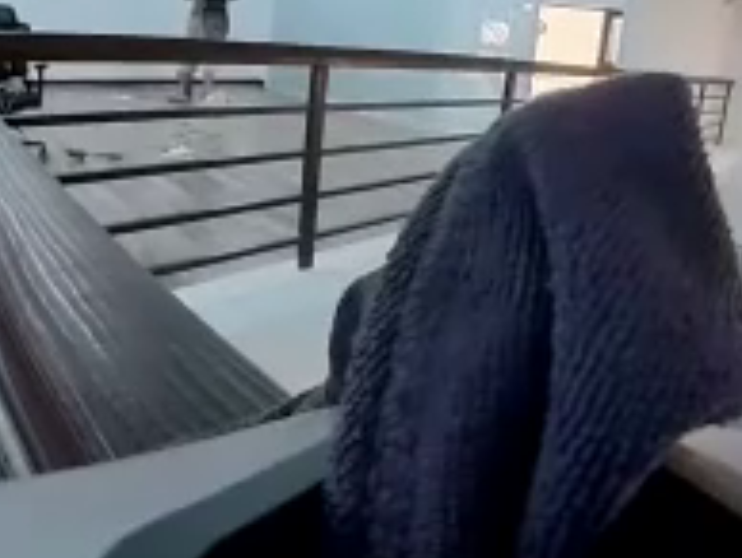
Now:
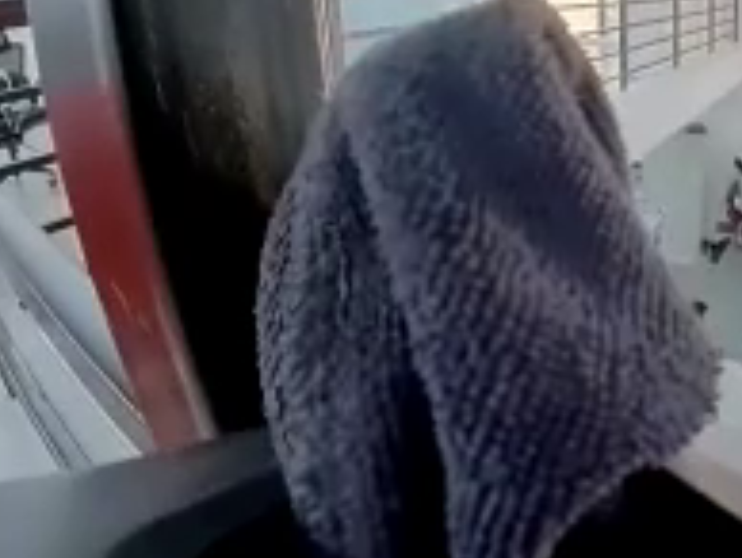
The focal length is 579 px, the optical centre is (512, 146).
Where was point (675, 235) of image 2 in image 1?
hidden
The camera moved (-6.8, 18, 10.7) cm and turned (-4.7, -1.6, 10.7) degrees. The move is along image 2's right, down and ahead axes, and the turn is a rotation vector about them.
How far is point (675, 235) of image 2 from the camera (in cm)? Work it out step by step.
Match in image 1: hidden, so can't triangulate
Depth: about 738.8 cm
